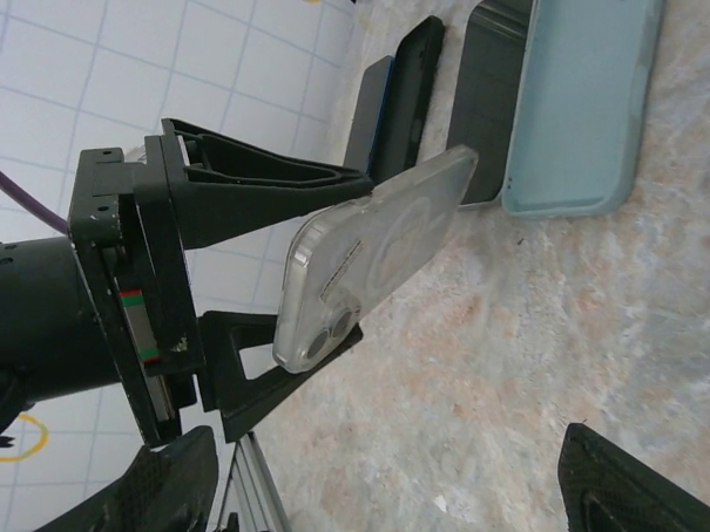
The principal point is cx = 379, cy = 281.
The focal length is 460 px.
What move, in millimeters along the camera axes (x right, y up, z forward), would bring the gripper's fingertips exactly to the dark phone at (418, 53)?
Answer: 31, 235, 304
